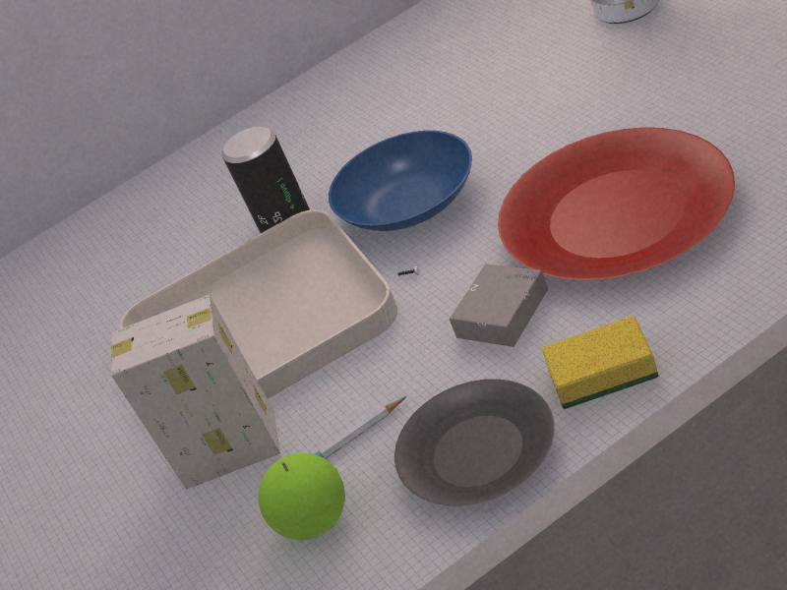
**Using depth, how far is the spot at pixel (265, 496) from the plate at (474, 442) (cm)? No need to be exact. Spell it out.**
Twenty centimetres.

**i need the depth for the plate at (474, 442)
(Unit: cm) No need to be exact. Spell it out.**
One hundred fourteen centimetres.

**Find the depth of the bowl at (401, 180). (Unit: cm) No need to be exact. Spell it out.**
One hundred forty-nine centimetres.

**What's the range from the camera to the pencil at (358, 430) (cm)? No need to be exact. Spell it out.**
One hundred nineteen centimetres.

